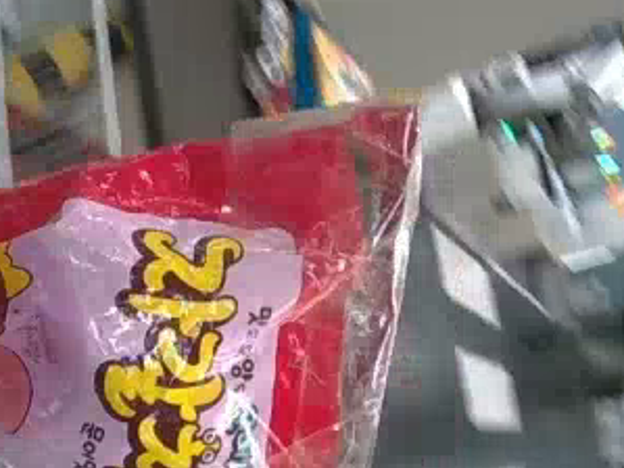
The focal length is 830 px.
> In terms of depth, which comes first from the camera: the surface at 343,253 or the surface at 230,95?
The surface at 343,253.
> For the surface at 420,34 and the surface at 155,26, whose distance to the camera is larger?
The surface at 420,34.
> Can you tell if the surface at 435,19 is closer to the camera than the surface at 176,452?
No.
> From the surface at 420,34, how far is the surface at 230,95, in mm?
835 millimetres.
